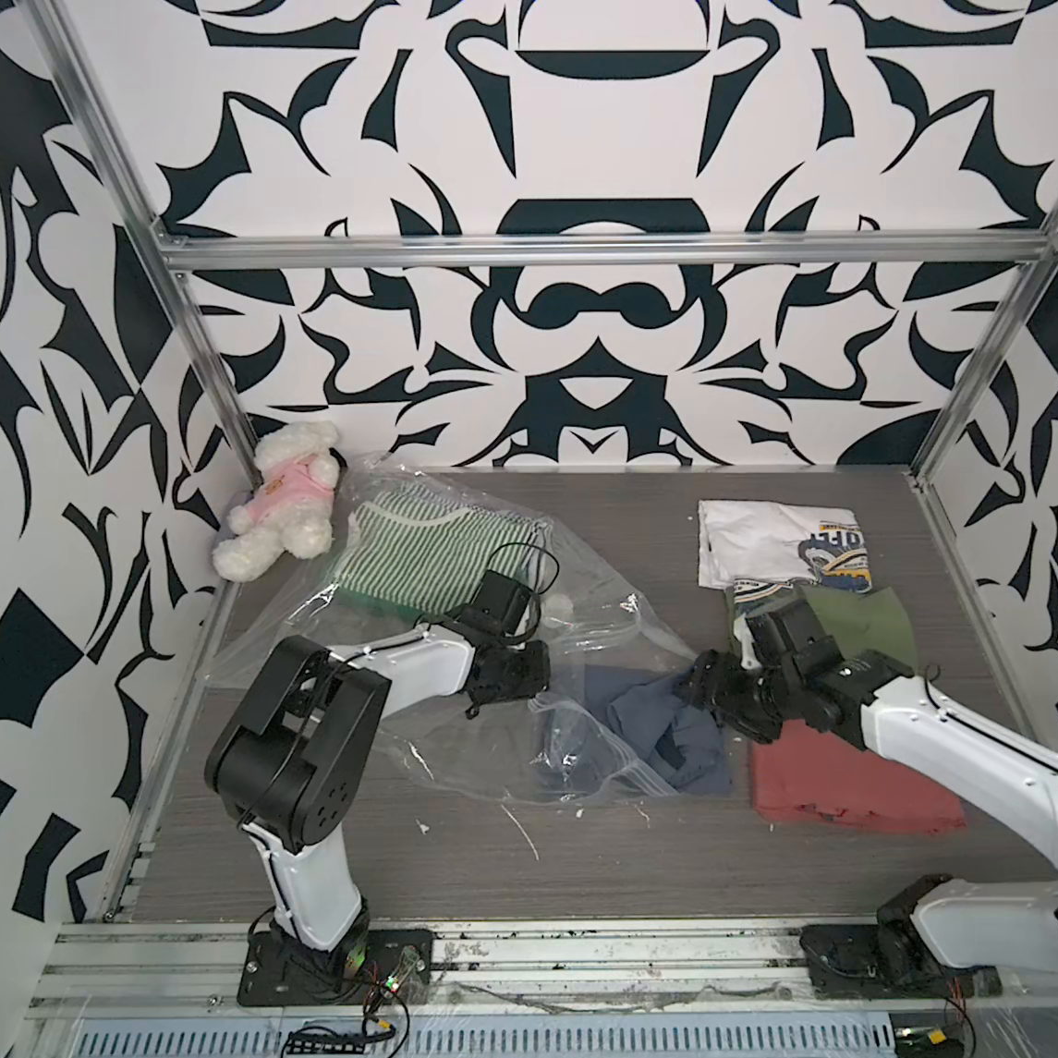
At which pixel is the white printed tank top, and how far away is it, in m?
(738, 541), 1.110 m
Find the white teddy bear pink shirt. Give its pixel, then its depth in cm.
(291, 509), 104.4 cm
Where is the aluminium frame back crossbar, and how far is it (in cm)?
(602, 249), 97.6 cm
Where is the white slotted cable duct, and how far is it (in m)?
(772, 1039), 0.717 m
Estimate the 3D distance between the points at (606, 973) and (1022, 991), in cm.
43.8
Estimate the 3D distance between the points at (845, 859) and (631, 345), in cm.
76.4
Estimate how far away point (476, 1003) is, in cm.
73.2
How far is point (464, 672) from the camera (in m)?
0.685
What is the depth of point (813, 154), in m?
0.870
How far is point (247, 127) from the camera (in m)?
0.838
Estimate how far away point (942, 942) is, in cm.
62.3
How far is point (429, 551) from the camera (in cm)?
106.9
